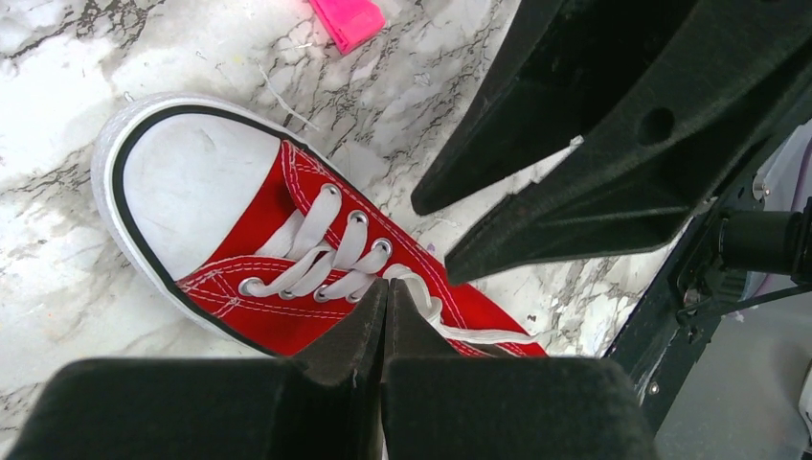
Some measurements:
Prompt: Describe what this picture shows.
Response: A red canvas sneaker with white laces and a white toe lies on a marbled white and grey surface, with black gripper parts in front of it and part of a bright pink object near the top edge.

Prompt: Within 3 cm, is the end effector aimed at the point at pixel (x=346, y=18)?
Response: No.

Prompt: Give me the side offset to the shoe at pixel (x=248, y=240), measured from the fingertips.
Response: 6 cm to the left.

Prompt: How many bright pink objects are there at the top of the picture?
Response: There is one bright pink object.

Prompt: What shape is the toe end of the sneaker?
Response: Rounded

